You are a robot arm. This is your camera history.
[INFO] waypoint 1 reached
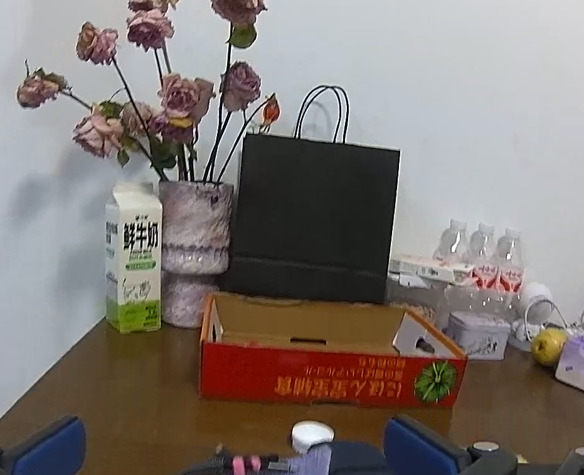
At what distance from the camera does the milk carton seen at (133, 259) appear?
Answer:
Approx. 68.4 centimetres.
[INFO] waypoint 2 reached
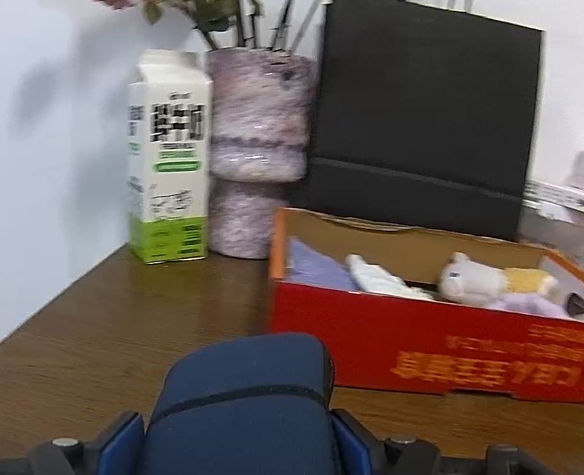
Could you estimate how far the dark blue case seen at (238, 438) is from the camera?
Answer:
Approx. 11.1 centimetres.
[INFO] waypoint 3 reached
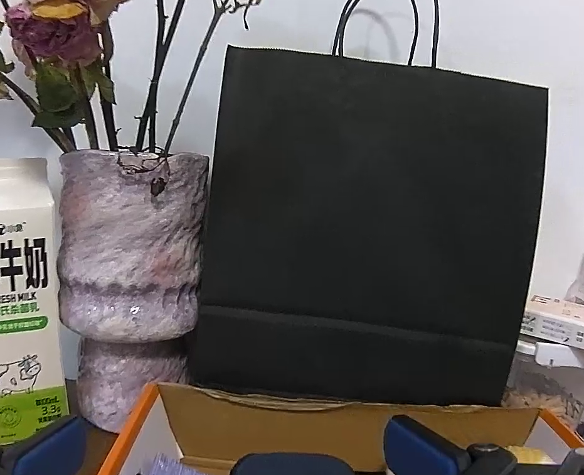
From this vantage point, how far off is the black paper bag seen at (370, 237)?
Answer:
Approx. 33.8 centimetres.
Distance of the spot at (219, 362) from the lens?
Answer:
Approx. 34.9 centimetres.
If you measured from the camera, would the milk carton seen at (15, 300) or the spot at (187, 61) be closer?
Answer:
The milk carton seen at (15, 300).
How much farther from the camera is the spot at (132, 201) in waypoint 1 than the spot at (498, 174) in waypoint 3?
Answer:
36.2 centimetres.
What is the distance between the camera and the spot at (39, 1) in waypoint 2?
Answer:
Approx. 58.2 centimetres.
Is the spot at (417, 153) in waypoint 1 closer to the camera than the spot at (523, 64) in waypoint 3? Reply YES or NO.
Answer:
NO.
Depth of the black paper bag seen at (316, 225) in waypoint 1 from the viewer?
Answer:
Approx. 74.5 centimetres.
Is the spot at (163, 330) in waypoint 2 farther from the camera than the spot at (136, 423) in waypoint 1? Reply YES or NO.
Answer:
NO.
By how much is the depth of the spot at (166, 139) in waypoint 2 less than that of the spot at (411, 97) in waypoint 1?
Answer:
37.2 centimetres.
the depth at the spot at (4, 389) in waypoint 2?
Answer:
Approx. 24.5 centimetres.
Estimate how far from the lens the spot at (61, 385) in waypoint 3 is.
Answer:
Approx. 33.5 centimetres.
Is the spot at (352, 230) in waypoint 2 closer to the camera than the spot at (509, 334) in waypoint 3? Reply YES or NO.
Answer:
NO.
